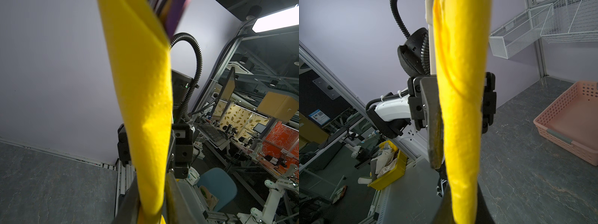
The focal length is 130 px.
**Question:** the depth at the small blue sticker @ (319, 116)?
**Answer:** 28.0 inches

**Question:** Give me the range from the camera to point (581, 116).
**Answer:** 18.1 inches

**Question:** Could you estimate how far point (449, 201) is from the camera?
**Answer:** 2.5 inches

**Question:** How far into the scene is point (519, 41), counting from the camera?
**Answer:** 21.0 inches

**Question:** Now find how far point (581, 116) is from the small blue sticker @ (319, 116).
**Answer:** 48.0 inches

